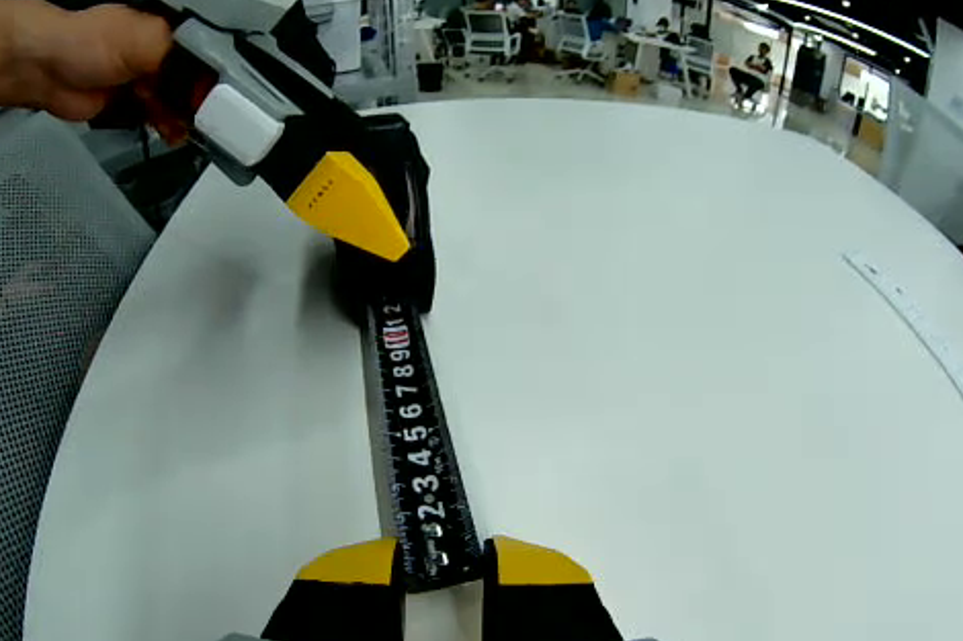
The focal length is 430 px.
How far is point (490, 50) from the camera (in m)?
3.468
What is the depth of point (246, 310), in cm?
21.8
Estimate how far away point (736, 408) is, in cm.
16.4
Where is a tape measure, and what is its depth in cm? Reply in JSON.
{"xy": [437, 539], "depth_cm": 10.9}
